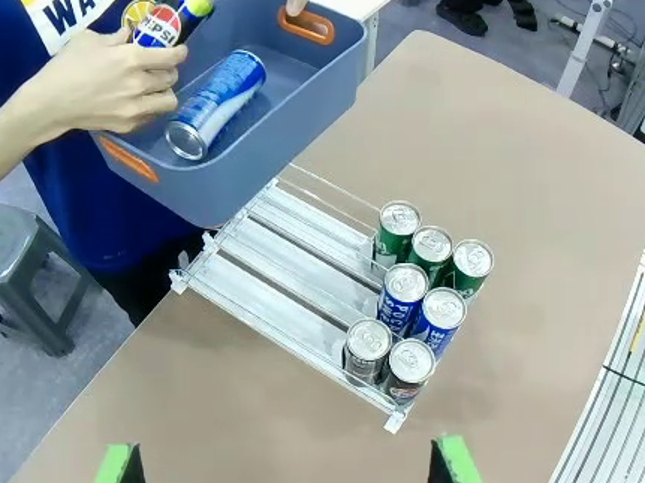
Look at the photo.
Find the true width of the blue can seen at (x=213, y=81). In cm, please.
Around 4.6 centimeters
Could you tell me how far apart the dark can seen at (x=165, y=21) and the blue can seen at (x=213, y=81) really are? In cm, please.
Around 9.1 centimeters
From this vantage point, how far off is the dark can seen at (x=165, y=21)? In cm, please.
Around 45.6 centimeters
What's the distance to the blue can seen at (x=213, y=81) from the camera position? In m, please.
Around 0.532 meters
